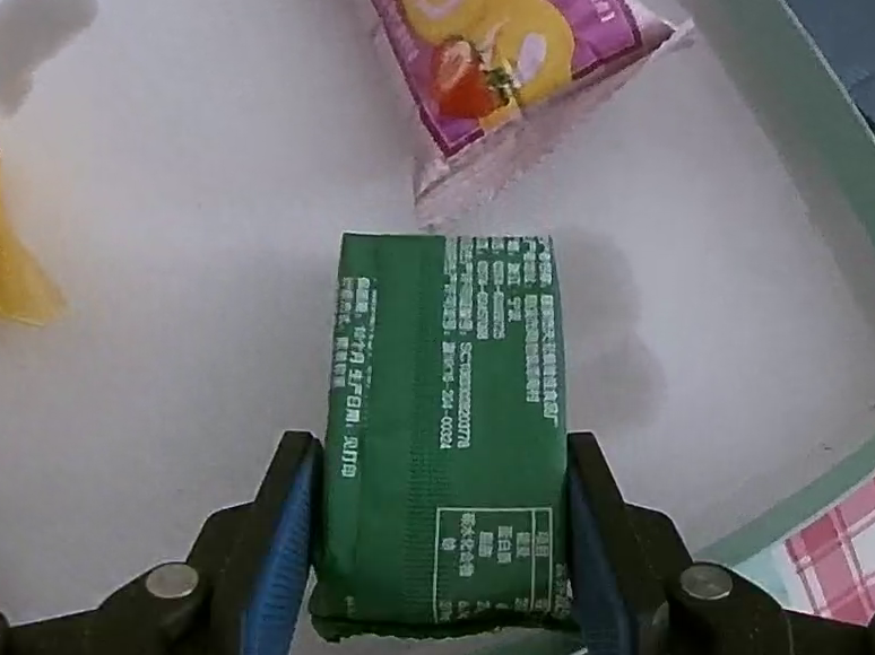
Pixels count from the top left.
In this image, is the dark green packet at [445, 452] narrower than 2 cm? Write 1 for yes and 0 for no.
0
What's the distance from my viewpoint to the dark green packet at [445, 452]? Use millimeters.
108
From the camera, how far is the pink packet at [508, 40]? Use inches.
5.1
